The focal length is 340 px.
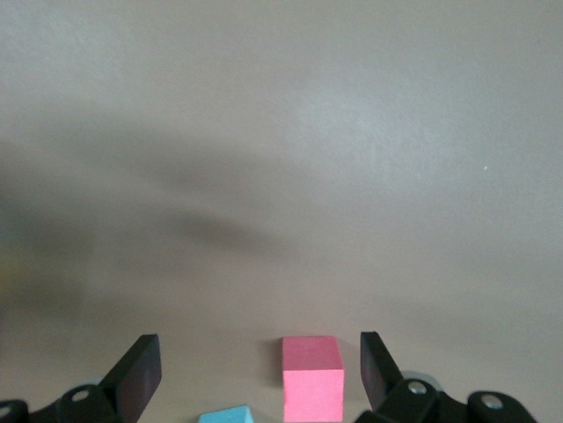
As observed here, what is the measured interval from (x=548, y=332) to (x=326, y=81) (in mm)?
368

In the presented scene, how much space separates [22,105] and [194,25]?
189mm

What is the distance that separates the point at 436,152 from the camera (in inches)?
13.35

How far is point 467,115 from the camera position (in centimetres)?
33.1

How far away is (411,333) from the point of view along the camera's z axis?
380 millimetres

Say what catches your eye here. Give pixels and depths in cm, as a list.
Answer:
- red cube [313, 377]: 32.4 cm

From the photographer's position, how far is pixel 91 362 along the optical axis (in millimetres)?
391

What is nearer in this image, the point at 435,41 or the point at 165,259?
the point at 435,41

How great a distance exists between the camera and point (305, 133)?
337 mm

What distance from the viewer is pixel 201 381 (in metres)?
0.395

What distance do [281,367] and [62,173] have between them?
0.316m

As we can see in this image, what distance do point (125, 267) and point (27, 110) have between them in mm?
183

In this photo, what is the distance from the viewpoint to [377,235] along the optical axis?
0.357m

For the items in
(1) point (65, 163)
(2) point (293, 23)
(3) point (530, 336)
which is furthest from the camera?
(3) point (530, 336)

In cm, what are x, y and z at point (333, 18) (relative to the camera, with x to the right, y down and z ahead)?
(4.7, -18.1, 31.5)

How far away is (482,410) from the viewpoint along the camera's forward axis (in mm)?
93

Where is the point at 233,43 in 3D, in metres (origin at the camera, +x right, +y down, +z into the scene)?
(-0.047, -0.160, 0.321)

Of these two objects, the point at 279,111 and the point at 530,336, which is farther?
the point at 530,336
